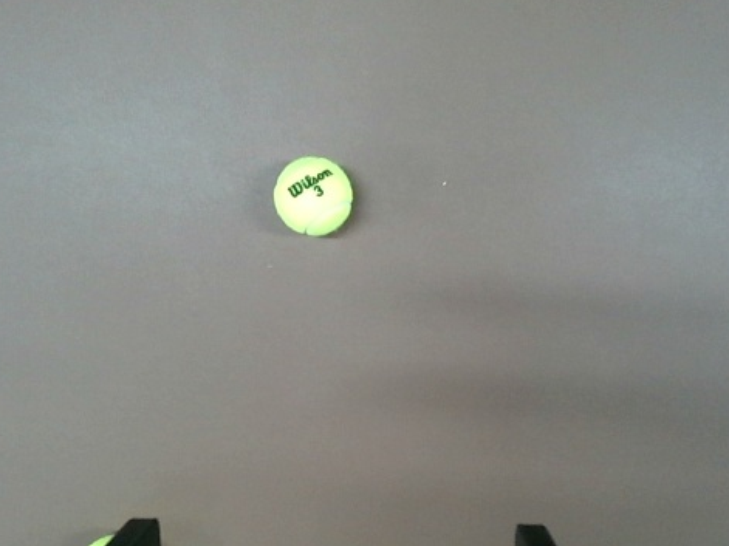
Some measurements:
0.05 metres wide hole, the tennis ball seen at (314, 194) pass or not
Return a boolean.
false
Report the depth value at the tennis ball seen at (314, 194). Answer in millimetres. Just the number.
505
